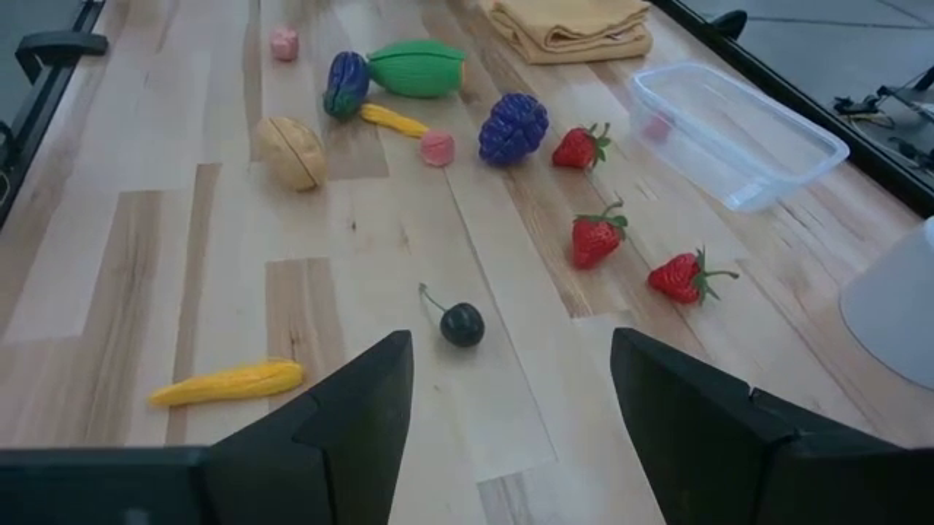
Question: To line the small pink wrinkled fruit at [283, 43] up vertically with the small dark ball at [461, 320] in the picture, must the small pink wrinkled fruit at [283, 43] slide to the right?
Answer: yes

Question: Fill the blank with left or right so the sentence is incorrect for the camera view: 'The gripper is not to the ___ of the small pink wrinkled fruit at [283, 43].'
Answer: right

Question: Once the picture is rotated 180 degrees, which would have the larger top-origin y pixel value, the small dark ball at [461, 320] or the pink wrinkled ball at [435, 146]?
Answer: the pink wrinkled ball

